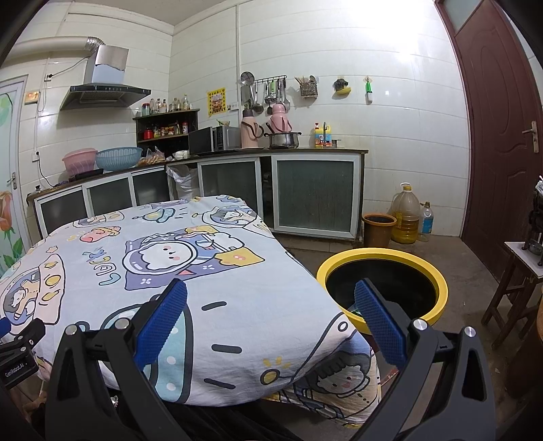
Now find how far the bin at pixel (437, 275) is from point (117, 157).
Approximately 2.109 m
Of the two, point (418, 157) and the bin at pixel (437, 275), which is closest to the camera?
The bin at pixel (437, 275)
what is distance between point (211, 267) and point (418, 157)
Approximately 1.917 m
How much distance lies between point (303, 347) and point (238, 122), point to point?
Approximately 2.198 m
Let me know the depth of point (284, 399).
Approximately 0.231 m
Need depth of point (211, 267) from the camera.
Approximately 0.329 m
